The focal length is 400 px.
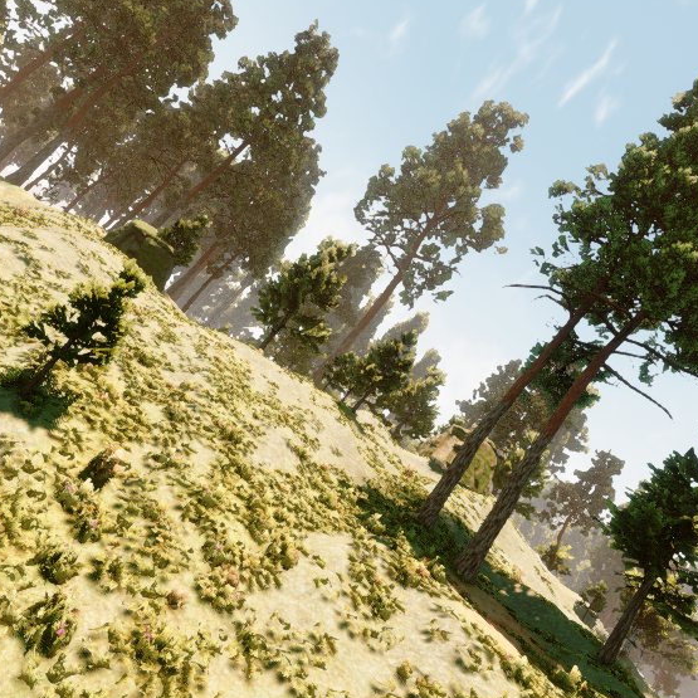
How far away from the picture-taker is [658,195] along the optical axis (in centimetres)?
1630

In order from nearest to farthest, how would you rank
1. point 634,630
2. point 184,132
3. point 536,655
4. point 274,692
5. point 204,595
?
point 274,692, point 204,595, point 536,655, point 634,630, point 184,132

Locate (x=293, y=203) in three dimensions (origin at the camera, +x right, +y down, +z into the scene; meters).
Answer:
(-7.84, -20.31, 55.67)

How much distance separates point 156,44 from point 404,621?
53.2m

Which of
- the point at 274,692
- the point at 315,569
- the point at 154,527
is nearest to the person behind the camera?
the point at 274,692

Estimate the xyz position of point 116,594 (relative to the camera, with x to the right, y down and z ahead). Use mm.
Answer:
(-3625, 3809, 6079)

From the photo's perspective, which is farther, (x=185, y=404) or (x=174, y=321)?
(x=174, y=321)

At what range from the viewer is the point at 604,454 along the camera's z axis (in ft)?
221

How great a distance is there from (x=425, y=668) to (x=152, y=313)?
17468 millimetres

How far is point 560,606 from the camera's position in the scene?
2212 cm

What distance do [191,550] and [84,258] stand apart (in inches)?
611

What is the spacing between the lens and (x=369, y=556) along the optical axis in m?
10.4

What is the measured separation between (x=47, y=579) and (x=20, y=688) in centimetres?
145

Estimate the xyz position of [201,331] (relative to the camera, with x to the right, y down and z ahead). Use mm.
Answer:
(-7649, -909, 20432)

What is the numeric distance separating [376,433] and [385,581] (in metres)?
16.7

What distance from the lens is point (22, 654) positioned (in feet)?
15.8

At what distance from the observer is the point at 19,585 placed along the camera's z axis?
536 cm

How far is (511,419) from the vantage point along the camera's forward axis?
53942 mm

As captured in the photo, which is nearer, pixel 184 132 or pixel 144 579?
pixel 144 579

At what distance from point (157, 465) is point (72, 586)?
3.57m

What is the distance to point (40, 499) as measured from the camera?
6.67 m

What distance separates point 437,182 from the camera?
5210 cm

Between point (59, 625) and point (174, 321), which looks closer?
point (59, 625)
